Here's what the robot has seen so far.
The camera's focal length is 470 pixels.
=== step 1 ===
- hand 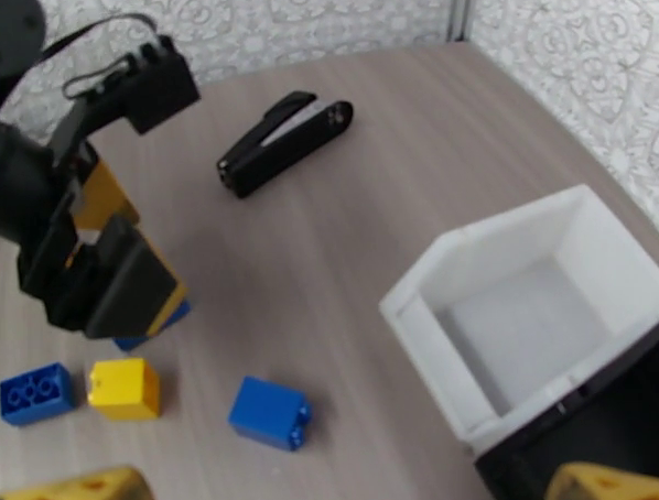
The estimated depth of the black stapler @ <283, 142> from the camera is 42 centimetres.
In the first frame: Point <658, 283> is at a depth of 26 centimetres.
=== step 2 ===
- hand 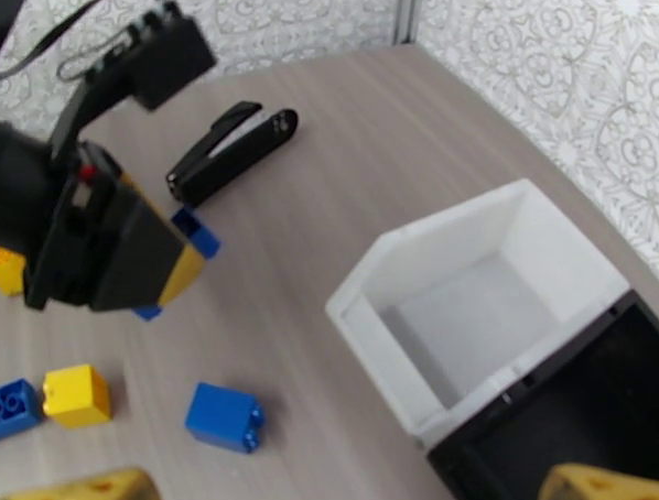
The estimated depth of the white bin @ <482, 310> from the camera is 35 centimetres.
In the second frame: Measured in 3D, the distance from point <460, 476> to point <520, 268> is 20 centimetres.
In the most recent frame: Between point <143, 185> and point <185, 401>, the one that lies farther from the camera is point <143, 185>.
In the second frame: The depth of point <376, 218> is 41 centimetres.
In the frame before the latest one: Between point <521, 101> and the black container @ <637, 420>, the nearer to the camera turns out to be the black container @ <637, 420>.
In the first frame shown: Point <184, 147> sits 47 centimetres from the camera.
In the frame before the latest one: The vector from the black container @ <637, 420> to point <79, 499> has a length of 35 centimetres.
